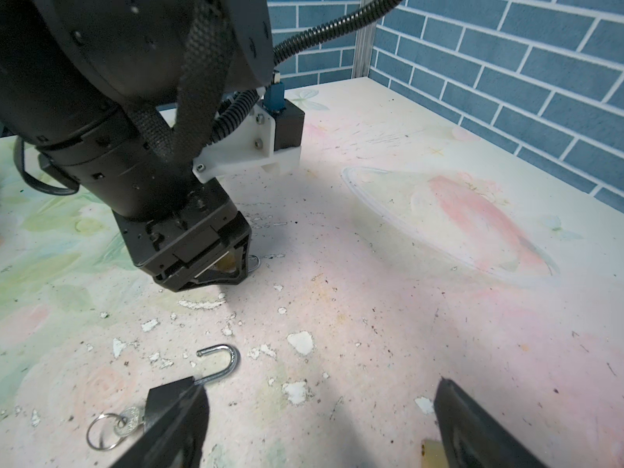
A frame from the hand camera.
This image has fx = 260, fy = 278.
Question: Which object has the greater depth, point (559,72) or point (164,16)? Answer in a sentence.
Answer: For point (559,72) versus point (164,16), the deeper object is point (559,72).

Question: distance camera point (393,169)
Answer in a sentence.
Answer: From where the picture was taken, point (393,169) is about 394 millimeters away.

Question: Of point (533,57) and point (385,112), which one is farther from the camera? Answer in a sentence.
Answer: Of point (385,112) and point (533,57), the more distant from the viewpoint is point (385,112).

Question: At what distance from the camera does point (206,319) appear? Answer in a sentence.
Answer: Point (206,319) lies at roughly 224 millimeters from the camera.

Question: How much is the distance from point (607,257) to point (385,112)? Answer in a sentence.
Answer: A string stretched from point (607,257) to point (385,112) would measure 396 millimeters.

